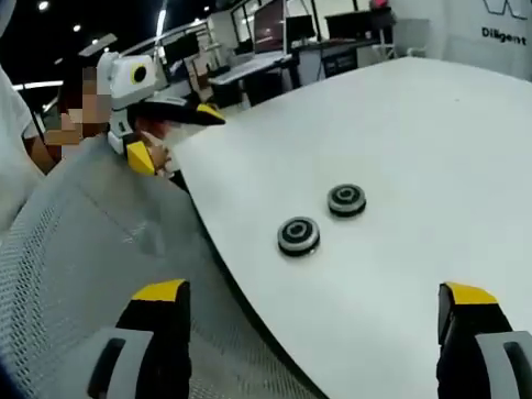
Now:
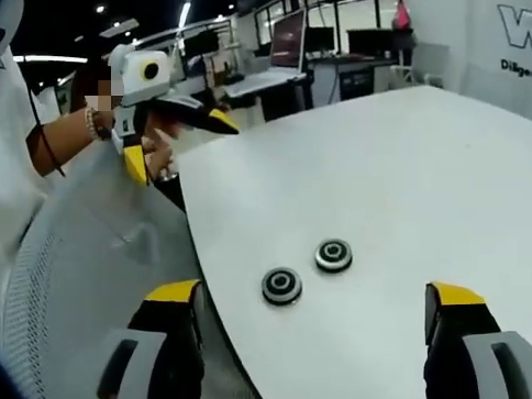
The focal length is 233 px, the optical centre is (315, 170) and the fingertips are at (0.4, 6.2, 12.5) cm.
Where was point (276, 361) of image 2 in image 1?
[302, 316]
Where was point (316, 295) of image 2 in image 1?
[332, 241]
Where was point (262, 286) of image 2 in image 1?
[278, 238]
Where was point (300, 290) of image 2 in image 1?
[318, 237]
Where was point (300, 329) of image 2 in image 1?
[320, 280]
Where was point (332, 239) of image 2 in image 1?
[343, 184]
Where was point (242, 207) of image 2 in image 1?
[245, 176]
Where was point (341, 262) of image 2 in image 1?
[354, 204]
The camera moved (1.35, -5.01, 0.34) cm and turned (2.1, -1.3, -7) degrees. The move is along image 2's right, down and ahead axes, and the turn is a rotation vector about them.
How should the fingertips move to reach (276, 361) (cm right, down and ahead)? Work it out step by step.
Same point in image 1: (302, 316)
Lens distortion: too large to triangulate
Estimated depth ≈ 16.0 cm
Right of the camera ≈ -3.6 cm
Down from the camera ≈ 17.8 cm
From the fingertips = (right, down, depth) - fingertips = (-3.6, 17.8, 16.0) - (0.4, 6.2, 12.5) = (-4.0, 11.6, 3.5) cm
Between the fingers? no
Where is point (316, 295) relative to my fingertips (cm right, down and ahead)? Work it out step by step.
Same point in image 1: (332, 241)
Lens distortion: too large to triangulate
Estimated depth ≈ 22.4 cm
Right of the camera ≈ 0.1 cm
Down from the camera ≈ 13.4 cm
From the fingertips = (right, down, depth) - fingertips = (0.1, 13.4, 22.4) - (0.4, 6.2, 12.5) = (-0.3, 7.2, 9.9) cm
Between the fingers? no
